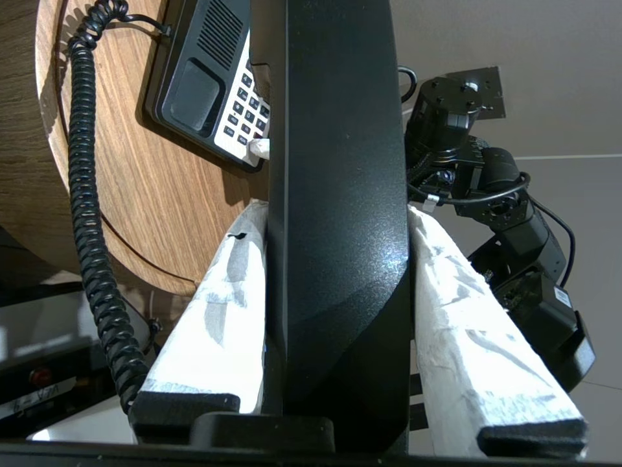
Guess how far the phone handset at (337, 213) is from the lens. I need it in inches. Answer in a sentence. The z-distance from the camera to the phone handset at (337, 213) is 4 inches.
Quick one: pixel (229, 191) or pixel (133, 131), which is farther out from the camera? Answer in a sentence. Checking pixel (133, 131) against pixel (229, 191), the farther from the camera turns out to be pixel (229, 191).
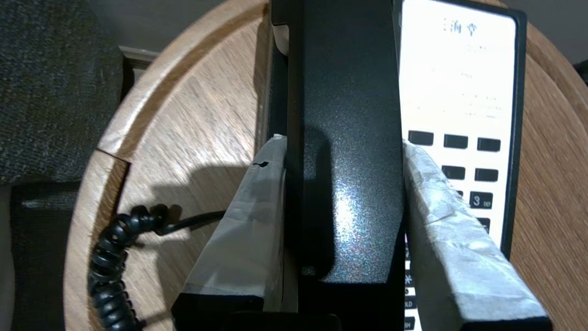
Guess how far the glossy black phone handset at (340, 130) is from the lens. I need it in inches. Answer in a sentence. The z-distance from the camera to the glossy black phone handset at (340, 130) is 4 inches.
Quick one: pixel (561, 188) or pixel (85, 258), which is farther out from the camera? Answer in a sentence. Checking pixel (85, 258) against pixel (561, 188), the farther from the camera turns out to be pixel (561, 188).
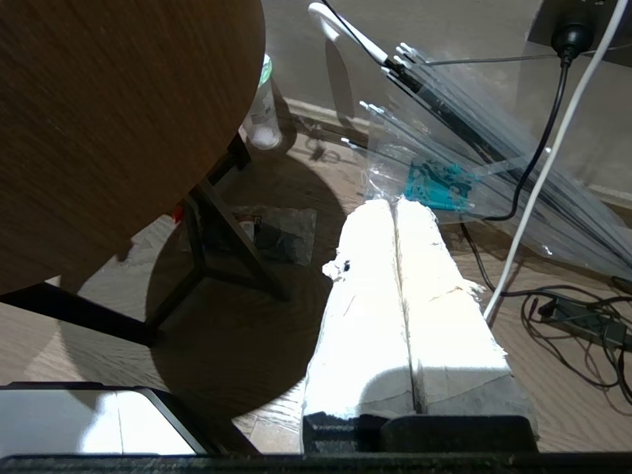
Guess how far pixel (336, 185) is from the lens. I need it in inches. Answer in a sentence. The z-distance from the camera to pixel (336, 185) is 31 inches.
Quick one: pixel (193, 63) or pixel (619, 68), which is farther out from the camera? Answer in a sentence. Checking pixel (619, 68) against pixel (193, 63), the farther from the camera turns out to be pixel (619, 68).
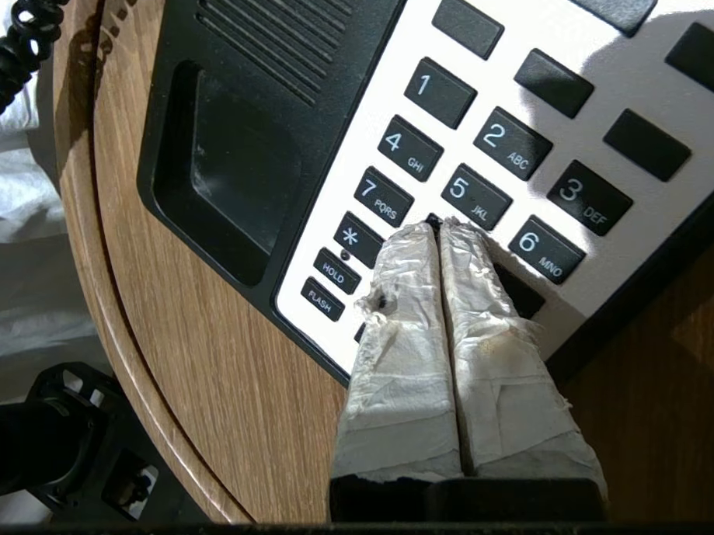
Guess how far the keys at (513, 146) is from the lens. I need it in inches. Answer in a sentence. The z-distance from the camera to the keys at (513, 146) is 4 inches.
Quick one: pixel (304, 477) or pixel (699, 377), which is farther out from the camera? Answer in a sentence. Checking pixel (699, 377) against pixel (304, 477), the farther from the camera turns out to be pixel (304, 477).
